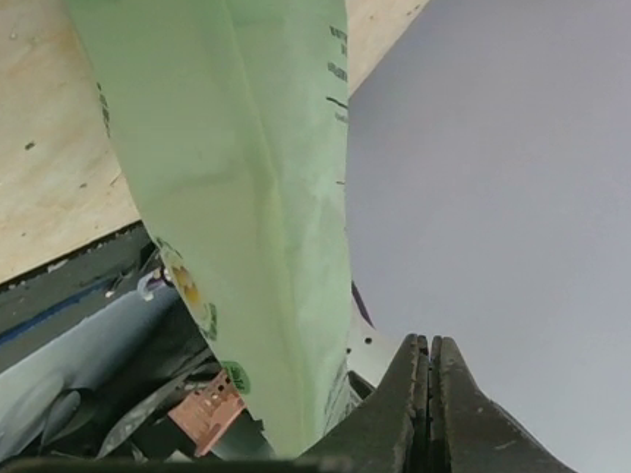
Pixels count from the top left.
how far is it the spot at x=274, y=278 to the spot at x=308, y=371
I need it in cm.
3.4
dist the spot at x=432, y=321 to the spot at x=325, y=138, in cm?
77.5
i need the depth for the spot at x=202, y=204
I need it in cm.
20.7
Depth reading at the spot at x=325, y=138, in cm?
20.0
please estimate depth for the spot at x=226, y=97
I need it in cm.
18.8
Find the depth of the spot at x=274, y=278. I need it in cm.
20.2
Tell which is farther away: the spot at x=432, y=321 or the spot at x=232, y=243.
spot at x=432, y=321
